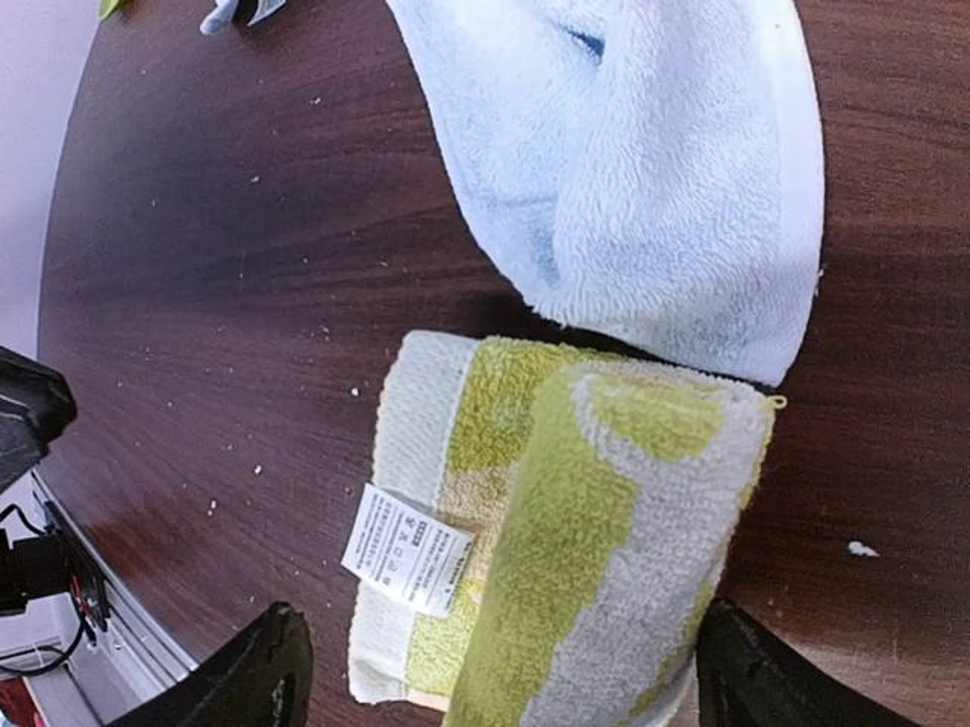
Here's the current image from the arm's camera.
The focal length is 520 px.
> Up or down, in the image from the gripper's camera, to point the fingers at the towel at (x=631, y=143)?
(A) down
(B) up
(B) up
> What distance separates the towel at (x=631, y=143) from the camera?
(A) 2 in
(B) 4 in
(B) 4 in
> what's the side-to-side gap from the fingers to the towel at (x=631, y=143)
(A) right 1 in
(B) left 1 in
(A) right 1 in
